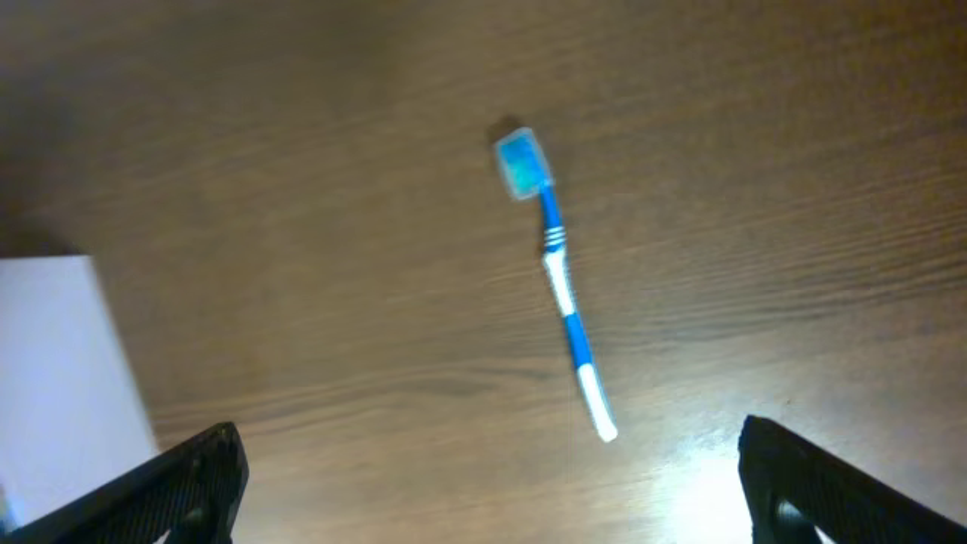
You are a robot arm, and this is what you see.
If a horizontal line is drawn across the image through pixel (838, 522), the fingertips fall above it.
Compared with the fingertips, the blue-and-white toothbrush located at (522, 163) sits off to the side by 2 centimeters to the right.
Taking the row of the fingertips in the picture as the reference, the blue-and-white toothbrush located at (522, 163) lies above it.
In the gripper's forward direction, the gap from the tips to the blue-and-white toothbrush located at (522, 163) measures 21 centimeters.
